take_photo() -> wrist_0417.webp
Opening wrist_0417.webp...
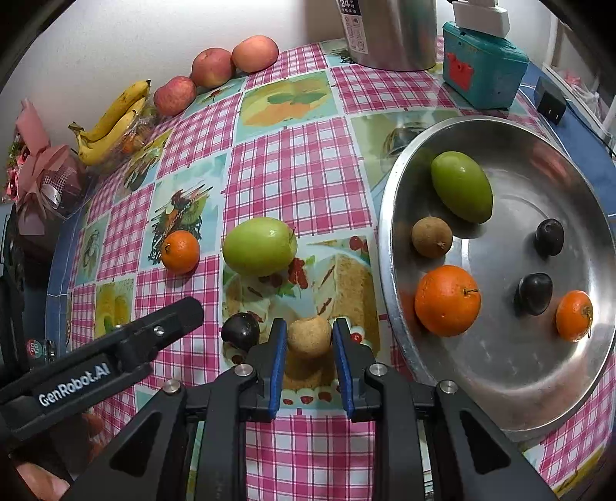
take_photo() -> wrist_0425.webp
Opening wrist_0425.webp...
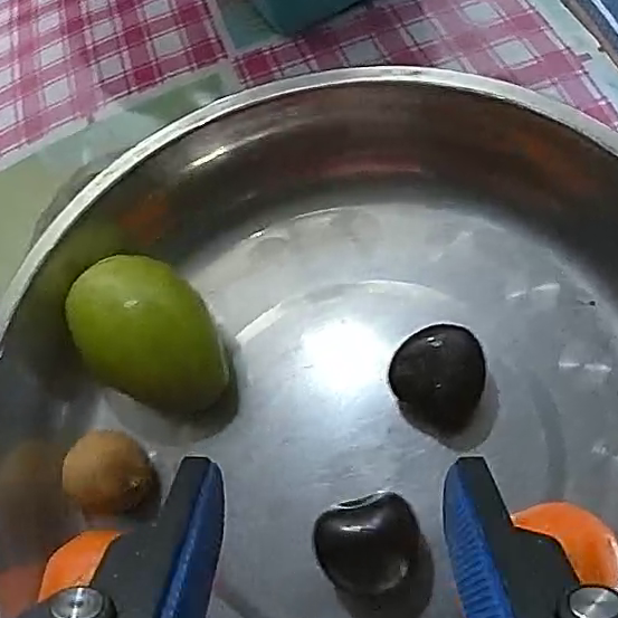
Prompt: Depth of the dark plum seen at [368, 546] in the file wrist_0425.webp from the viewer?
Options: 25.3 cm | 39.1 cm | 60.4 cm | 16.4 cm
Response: 16.4 cm

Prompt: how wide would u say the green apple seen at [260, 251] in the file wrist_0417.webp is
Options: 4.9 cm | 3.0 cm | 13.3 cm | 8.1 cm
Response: 4.9 cm

